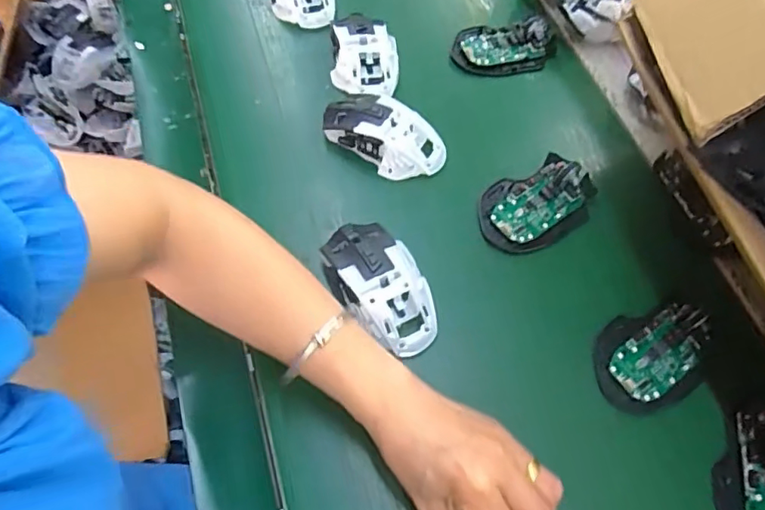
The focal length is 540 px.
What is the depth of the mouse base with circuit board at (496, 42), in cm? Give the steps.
Endpoints: (450, 59), (555, 39)
Actual size ~ 11.5 cm
Apparent size = sqrt((555 - 450)**2 + (59 - 39)**2) = 107 px
Depth = focal length * actual size / apparent size = 540 * 11.5 / 107 = 58.0 cm
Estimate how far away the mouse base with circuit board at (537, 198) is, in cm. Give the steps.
Endpoints: (482, 236), (591, 178)
Actual size ~ 11.0 cm
Apparent size = sqrt((591 - 482)**2 + (236 - 178)**2) = 123 px
Depth = focal length * actual size / apparent size = 540 * 11.0 / 123 = 48.3 cm
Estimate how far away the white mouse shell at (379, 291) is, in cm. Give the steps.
Endpoints: (331, 235), (436, 339)
Actual size ~ 11.4 cm
Apparent size = sqrt((436 - 331)**2 + (339 - 235)**2) = 148 px
Depth = focal length * actual size / apparent size = 540 * 11.4 / 148 = 41.6 cm
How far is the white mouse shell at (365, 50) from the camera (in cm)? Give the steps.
Endpoints: (362, 15), (362, 95)
Actual size ~ 7.9 cm
Apparent size = 95 - 15 = 80 px
Depth = focal length * actual size / apparent size = 540 * 7.9 / 80 = 53.3 cm
